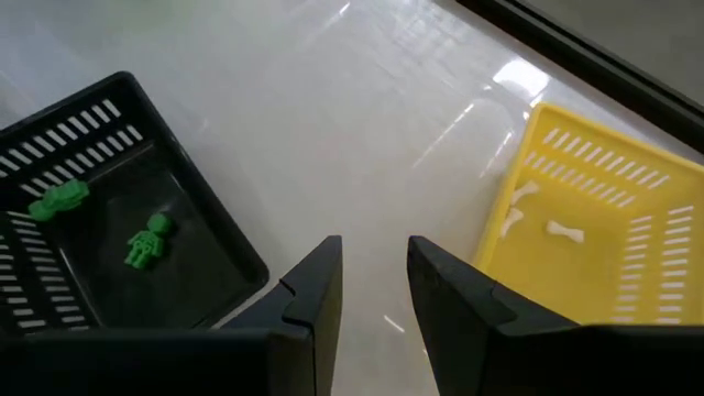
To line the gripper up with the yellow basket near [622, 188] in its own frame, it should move 168 mm right and 22 mm down.
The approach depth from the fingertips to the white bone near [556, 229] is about 120 mm.
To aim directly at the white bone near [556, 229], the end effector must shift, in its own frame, down.
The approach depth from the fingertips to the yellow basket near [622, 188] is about 124 mm.
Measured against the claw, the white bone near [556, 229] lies right.
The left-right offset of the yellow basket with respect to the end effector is 168 mm right.
